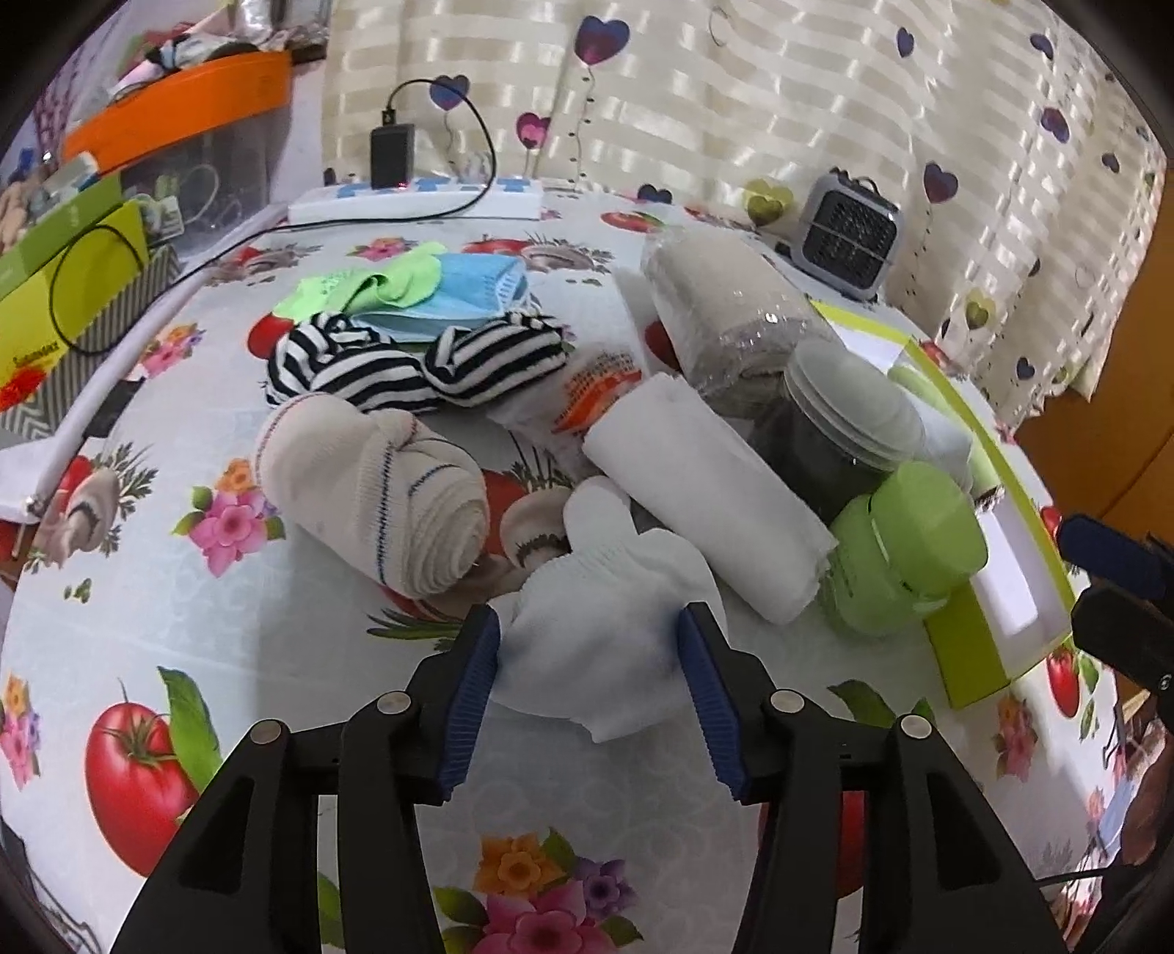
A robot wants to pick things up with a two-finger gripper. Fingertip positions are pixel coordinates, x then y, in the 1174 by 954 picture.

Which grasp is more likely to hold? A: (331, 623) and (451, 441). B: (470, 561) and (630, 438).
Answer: A

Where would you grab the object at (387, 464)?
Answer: [[303, 615], [449, 430]]

